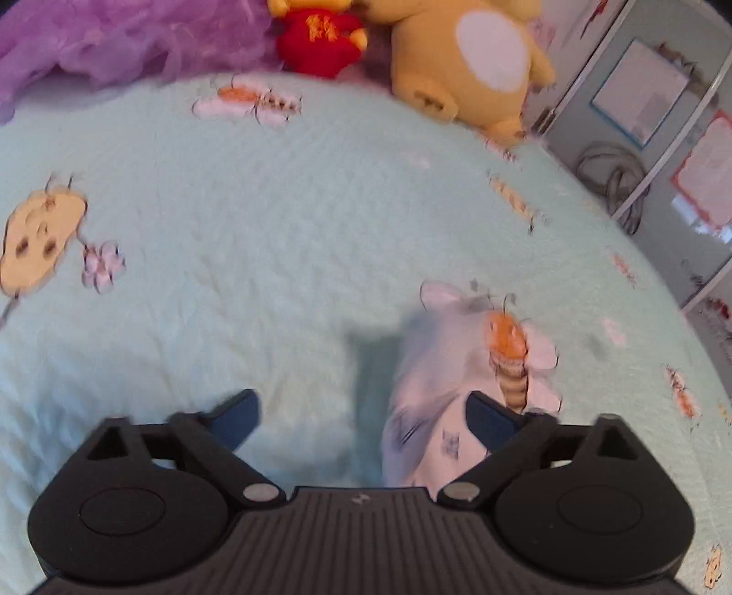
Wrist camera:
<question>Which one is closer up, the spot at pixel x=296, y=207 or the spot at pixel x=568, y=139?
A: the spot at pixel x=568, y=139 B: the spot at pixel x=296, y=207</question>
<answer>B</answer>
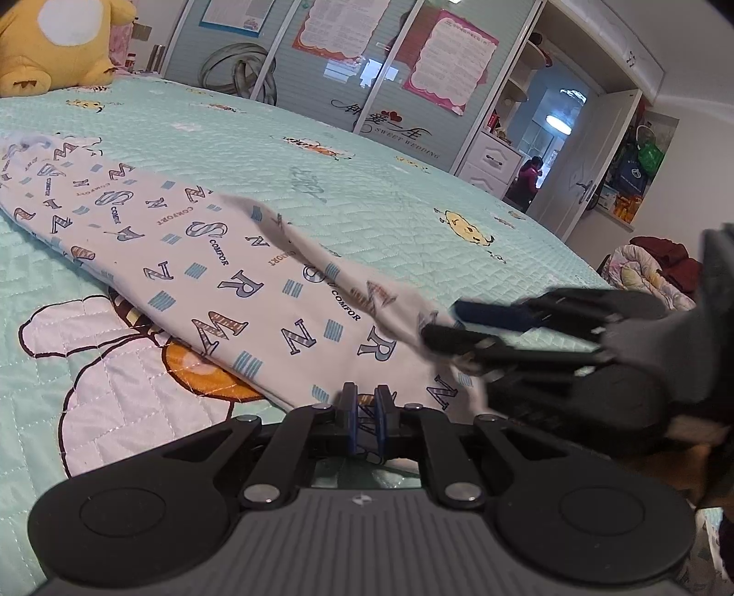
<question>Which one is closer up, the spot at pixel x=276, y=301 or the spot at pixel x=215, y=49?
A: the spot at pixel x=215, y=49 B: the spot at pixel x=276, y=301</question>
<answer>B</answer>
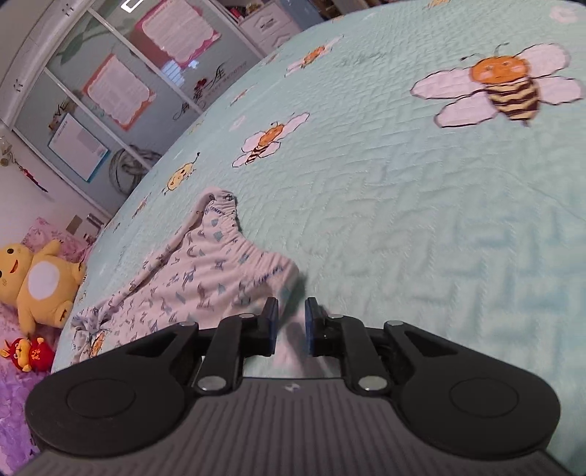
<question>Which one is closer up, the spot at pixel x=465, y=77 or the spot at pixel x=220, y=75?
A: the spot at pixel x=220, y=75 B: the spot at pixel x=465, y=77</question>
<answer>B</answer>
